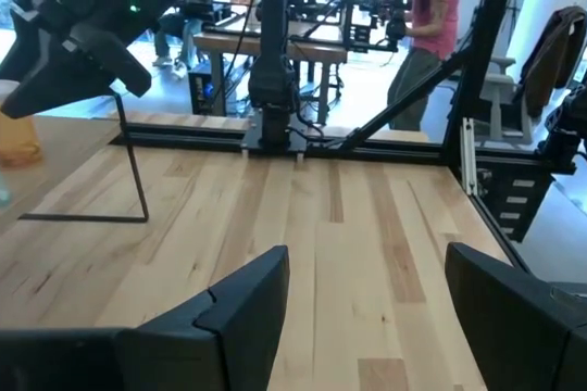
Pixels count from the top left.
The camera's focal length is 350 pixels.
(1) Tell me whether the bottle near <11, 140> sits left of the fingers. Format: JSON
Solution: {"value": true}
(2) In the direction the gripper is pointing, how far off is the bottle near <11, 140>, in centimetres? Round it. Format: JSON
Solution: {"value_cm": 19}
